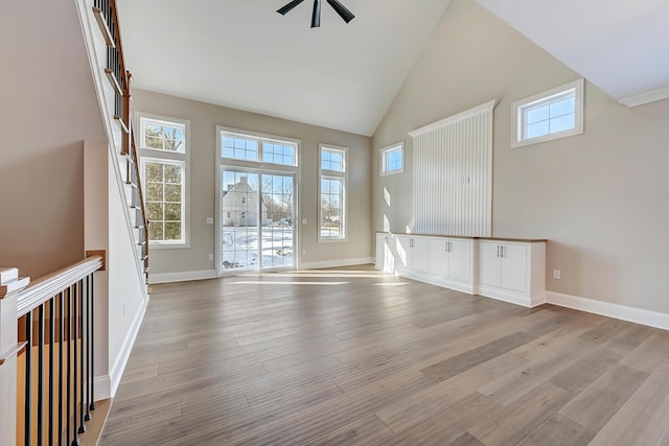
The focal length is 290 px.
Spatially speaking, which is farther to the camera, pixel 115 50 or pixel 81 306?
pixel 115 50

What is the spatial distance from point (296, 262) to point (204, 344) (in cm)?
393

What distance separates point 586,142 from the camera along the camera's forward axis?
11.7 feet

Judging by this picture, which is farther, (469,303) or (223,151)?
(223,151)

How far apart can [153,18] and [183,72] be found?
0.86 m

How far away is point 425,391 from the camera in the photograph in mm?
1893

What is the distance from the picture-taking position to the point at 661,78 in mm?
2760

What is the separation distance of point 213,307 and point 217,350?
51.4 inches

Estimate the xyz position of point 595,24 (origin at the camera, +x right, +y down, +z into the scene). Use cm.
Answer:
(204, -155, 223)

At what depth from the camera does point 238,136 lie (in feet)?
19.2

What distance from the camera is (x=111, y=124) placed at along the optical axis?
75.7 inches

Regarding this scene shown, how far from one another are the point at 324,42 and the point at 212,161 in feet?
9.86

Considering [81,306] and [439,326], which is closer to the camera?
[81,306]

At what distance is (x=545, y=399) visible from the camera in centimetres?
181

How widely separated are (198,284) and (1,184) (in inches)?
134

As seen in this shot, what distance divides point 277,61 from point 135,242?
4.02 meters

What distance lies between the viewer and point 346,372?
2.12 meters

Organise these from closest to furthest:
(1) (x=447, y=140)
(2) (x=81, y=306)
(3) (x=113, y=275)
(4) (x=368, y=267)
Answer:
(2) (x=81, y=306) < (3) (x=113, y=275) < (1) (x=447, y=140) < (4) (x=368, y=267)

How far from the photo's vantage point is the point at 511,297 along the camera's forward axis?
3.92 meters

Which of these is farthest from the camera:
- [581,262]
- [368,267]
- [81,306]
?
[368,267]

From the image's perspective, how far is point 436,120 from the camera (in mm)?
5652

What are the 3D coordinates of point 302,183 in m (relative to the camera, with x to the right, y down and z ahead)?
(-0.73, -0.91, 6.52)

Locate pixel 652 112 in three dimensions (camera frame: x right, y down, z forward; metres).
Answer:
(3.44, -1.20, 3.08)
